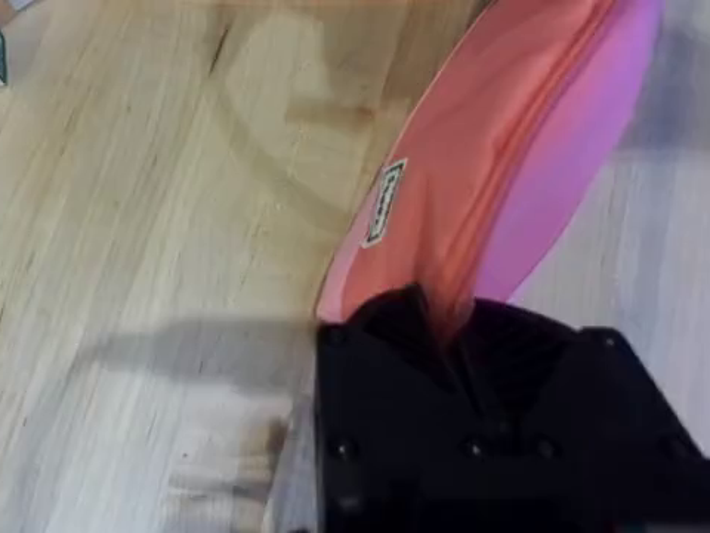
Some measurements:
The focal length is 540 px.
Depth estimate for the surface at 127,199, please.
262 mm
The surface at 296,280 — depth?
262 mm
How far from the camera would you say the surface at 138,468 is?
234 mm
